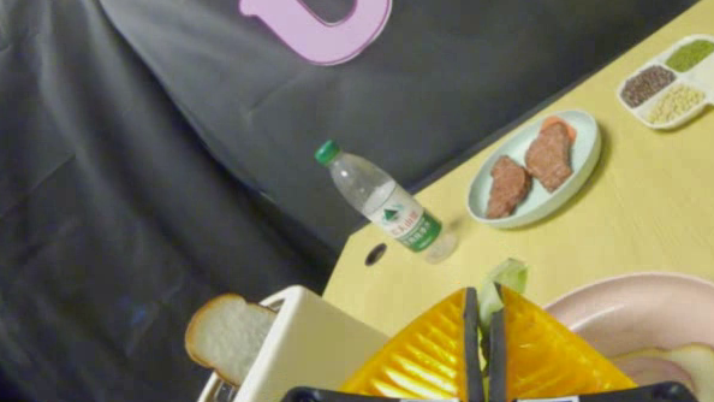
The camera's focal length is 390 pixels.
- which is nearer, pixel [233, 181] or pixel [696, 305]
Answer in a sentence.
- Looking at pixel [233, 181] and pixel [696, 305], what sits nearer the lens is pixel [696, 305].
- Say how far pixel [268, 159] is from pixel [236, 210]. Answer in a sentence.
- The distance of pixel [268, 159] from pixel [236, 210] is about 174 mm.
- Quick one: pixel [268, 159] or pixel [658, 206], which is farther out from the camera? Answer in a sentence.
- Between pixel [658, 206] and pixel [268, 159], the object deeper in the scene is pixel [268, 159].
